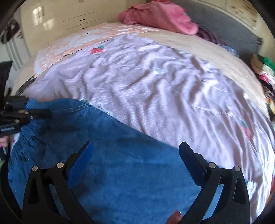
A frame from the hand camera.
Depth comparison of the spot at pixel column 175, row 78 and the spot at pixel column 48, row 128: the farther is the spot at pixel column 175, row 78.
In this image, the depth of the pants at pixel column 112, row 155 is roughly 13.4 centimetres.
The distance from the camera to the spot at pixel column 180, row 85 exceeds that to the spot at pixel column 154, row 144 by 8.5 centimetres.
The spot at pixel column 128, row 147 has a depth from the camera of 14.0 centimetres.
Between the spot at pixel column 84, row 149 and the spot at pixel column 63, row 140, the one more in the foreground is the spot at pixel column 84, row 149.
